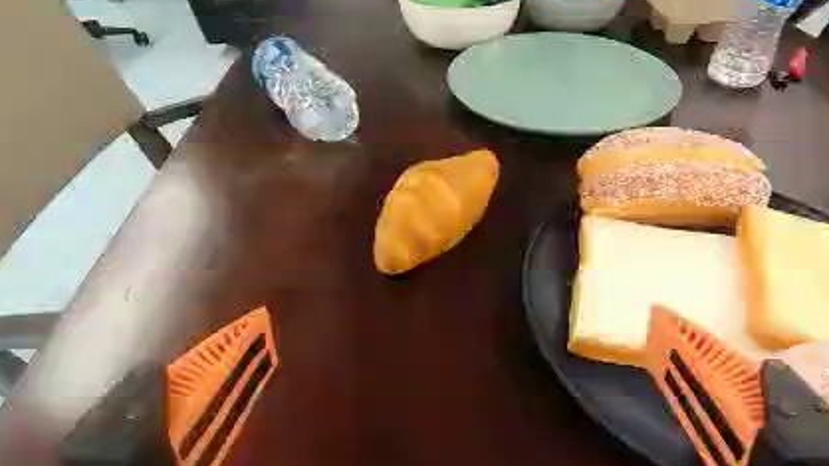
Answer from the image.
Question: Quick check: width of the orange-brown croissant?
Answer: 6.6 centimeters.

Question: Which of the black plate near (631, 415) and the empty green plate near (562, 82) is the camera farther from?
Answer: The empty green plate.

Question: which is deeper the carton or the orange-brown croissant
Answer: The carton.

